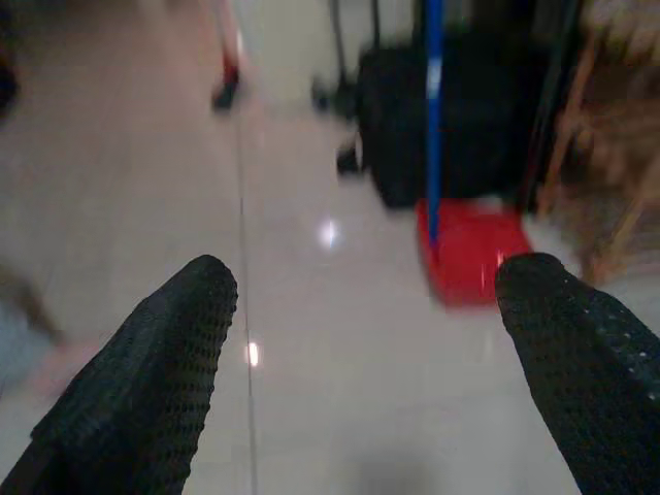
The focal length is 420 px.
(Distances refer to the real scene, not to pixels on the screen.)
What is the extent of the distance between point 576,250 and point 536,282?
86.7 cm

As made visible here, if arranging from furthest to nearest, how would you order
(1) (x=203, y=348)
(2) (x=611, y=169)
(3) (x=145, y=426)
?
(2) (x=611, y=169), (1) (x=203, y=348), (3) (x=145, y=426)

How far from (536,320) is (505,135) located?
33.23 inches

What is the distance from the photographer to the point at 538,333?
0.081 meters

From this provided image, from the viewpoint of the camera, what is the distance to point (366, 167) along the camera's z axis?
1.069 m

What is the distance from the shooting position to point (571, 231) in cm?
81.5

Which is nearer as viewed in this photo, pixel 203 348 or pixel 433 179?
pixel 203 348

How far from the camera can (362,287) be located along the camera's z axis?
33.87 inches

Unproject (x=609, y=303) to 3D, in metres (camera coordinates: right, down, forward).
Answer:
(0.046, 0.009, 0.069)

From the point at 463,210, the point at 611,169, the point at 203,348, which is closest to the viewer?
the point at 203,348

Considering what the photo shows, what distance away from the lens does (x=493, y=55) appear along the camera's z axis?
913 mm

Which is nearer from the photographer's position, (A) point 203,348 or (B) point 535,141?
(A) point 203,348

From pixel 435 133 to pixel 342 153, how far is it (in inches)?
19.52

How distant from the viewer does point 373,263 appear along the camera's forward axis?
0.890m

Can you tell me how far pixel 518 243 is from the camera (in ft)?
2.805

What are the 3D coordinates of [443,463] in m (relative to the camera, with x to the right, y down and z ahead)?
(0.169, 0.331, 0.645)

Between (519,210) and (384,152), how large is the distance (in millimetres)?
316

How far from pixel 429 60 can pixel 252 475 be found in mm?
682

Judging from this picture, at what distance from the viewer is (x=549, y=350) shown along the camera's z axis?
3.04 inches

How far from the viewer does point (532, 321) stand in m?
0.083

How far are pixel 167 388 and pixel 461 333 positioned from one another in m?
0.770

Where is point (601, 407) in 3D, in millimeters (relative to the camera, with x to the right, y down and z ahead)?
(40, 24, 63)

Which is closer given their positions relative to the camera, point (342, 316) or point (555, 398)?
point (555, 398)
